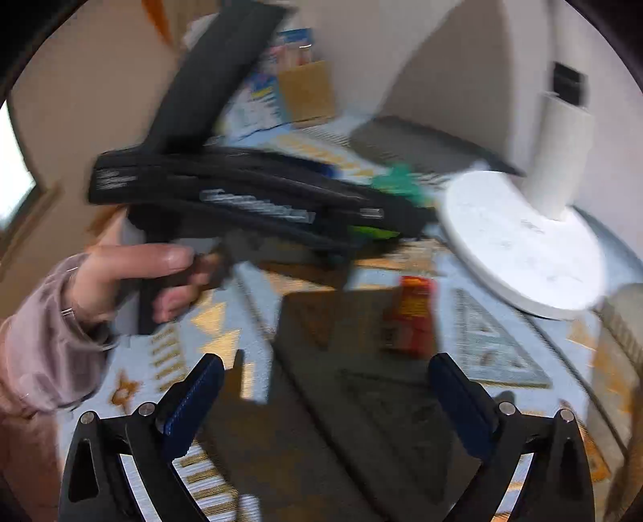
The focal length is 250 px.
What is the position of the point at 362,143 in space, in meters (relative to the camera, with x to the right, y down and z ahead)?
(0.050, -0.184, 0.284)

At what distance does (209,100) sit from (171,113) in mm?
17

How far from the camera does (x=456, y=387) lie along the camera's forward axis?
0.079 metres

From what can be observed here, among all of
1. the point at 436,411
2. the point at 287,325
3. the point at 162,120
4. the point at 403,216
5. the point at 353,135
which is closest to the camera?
the point at 162,120

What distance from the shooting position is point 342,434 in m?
0.096

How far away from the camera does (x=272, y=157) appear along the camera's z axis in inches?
6.18

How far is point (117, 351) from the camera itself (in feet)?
0.478

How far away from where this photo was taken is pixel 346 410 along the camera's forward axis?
10.3 cm

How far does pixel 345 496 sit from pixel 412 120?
409 millimetres

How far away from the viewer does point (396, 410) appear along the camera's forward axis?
9.9 centimetres

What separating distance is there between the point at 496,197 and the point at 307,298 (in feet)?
0.542

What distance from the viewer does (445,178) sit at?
20.6cm

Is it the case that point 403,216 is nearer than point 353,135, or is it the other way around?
point 403,216

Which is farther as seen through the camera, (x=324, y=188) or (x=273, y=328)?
(x=273, y=328)

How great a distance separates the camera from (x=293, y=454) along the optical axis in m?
0.093

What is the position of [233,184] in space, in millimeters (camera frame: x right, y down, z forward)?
(-34, -37, 83)

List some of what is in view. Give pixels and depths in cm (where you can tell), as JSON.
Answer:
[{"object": "pink sleeve", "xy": [40, 337]}, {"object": "red-and-yellow packet", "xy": [414, 317], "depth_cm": 12.2}]

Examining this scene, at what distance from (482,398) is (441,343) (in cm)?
4.9
